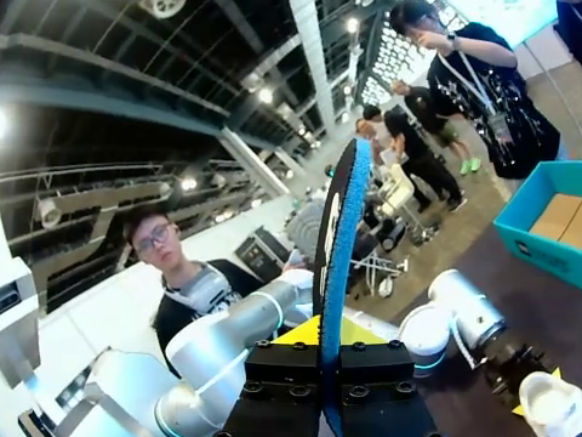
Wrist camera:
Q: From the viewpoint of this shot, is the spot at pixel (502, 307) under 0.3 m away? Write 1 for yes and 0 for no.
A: 0
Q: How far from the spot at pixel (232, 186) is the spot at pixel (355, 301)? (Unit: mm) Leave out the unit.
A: 5324
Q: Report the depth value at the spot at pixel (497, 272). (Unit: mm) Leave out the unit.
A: 577
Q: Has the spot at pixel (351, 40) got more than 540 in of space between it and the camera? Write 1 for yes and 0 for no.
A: 0
